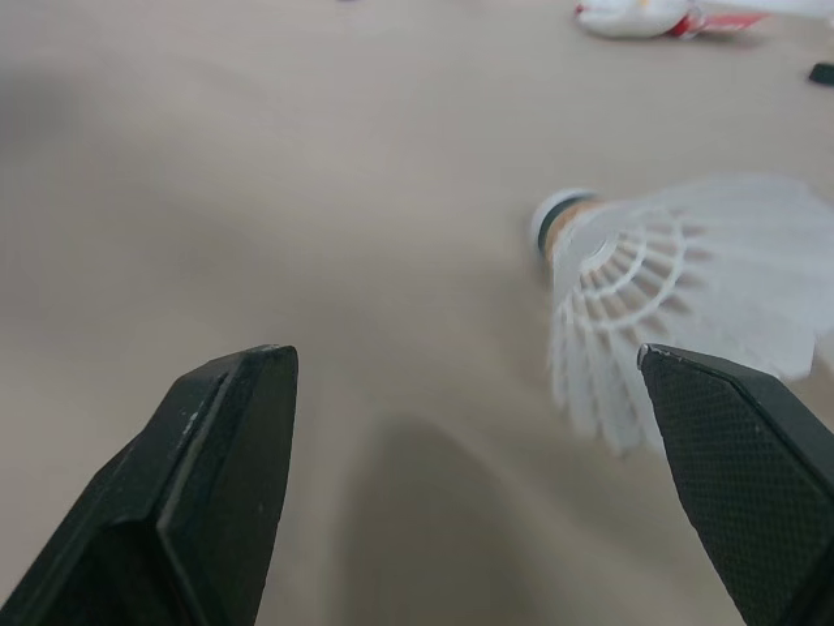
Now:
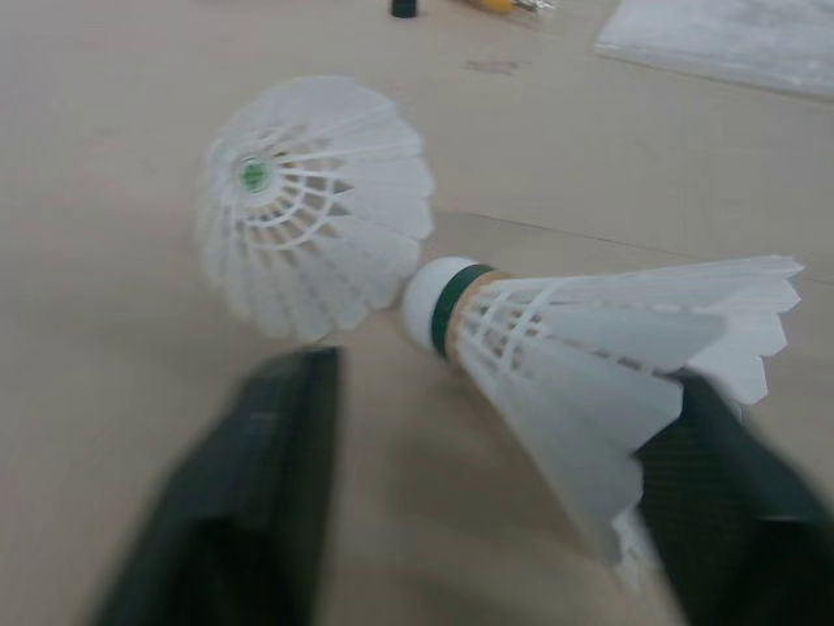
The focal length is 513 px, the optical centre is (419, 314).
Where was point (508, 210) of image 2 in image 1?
out of view
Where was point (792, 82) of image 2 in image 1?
out of view
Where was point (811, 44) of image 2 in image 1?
out of view
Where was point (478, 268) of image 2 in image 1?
out of view
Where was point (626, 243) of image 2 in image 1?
out of view
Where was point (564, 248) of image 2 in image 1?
out of view
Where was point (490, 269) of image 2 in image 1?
out of view
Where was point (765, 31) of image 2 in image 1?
out of view
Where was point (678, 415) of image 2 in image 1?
on the gripper
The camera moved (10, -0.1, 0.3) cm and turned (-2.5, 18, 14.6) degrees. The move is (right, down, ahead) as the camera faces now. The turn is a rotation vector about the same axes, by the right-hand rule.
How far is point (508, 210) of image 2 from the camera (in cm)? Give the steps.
Match in image 1: out of view, so can't triangulate
Depth ≈ 19.6 cm
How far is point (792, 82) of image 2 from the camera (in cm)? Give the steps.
Match in image 1: out of view, so can't triangulate
Depth ≈ 29.4 cm
